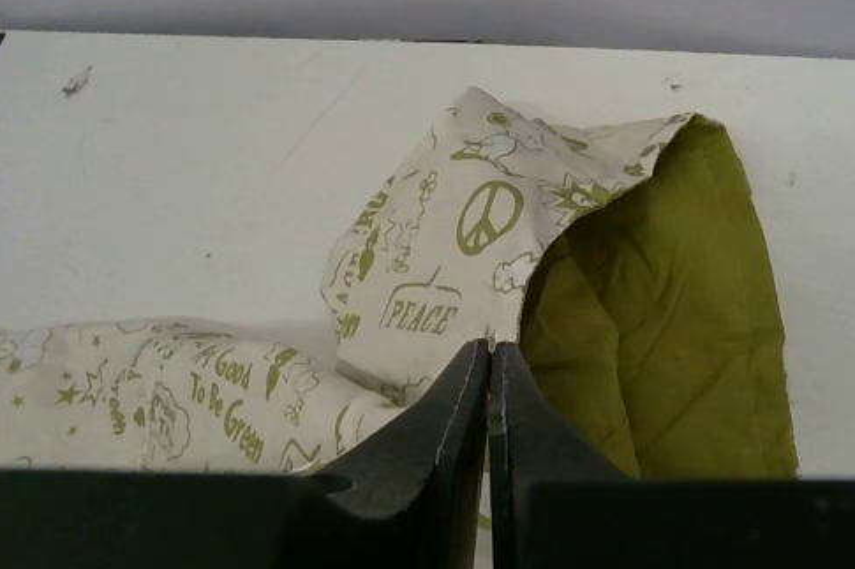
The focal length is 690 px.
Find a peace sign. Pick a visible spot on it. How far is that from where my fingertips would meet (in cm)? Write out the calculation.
Where the fingertips would meet: pixel (491, 360), depth ≈ 14.9 cm
Peace sign: pixel (494, 206), depth ≈ 23.9 cm
Ahead = object depth - fingertip depth = 23.9 - 14.9 = 9.0 cm
Right of the fingertips ≈ -0.3 cm
Down from the fingertips ≈ -4.3 cm
Total distance = √(ahead² + right² + down²) = √(9.0² + (-0.3)² + (-4.3)²) = 10.0 cm
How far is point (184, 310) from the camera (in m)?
0.427
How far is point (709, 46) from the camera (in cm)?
36.3
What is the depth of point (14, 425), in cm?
41.3
